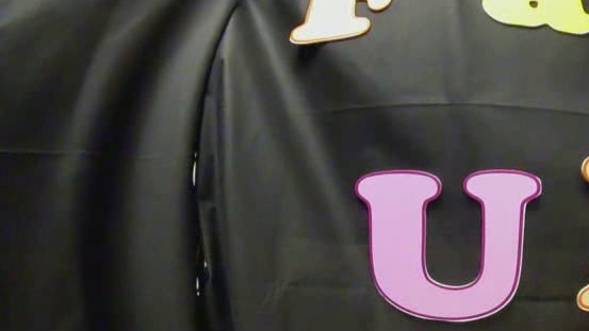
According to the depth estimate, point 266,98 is 66cm from the camera.
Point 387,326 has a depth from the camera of 47cm.
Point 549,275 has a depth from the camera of 39cm.
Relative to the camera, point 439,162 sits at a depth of 52cm.
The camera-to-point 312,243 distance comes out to 57cm.
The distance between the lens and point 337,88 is 63cm.
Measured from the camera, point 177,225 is 56cm away.
